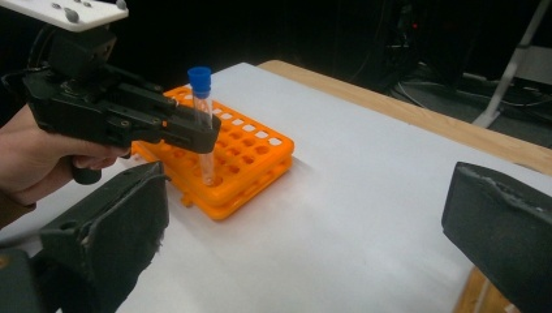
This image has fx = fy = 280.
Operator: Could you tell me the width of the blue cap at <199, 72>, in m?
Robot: It measures about 0.015 metres.
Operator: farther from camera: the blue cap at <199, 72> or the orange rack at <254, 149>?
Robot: The orange rack sits farther back.
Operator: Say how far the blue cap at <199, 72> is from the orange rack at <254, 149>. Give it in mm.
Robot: Just about 129 millimetres.
